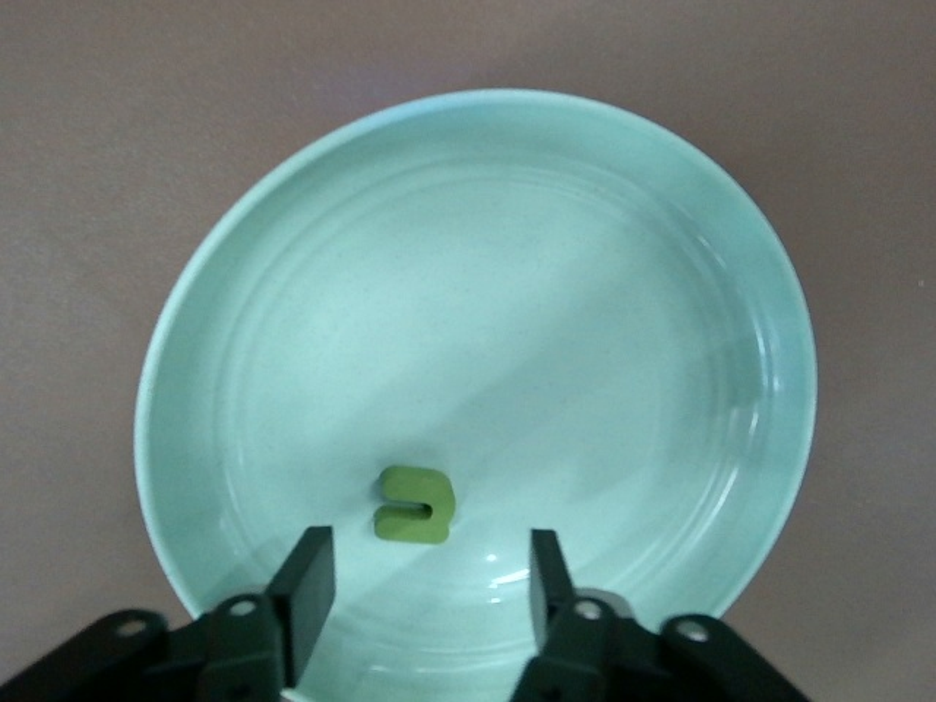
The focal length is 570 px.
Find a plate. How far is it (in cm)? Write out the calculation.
Location: (508, 291)
Edge pixels: (146, 523), (791, 267)
Size in the image = √((791 - 146)² + (523 - 267)²) = 694 px
True size ≈ 18.9 cm
Depth = focal length · true size / size in the image = 570 · 18.9 / 694 = 15.5 cm
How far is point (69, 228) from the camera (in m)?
0.15
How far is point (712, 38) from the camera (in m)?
0.17
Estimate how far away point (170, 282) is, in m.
0.16
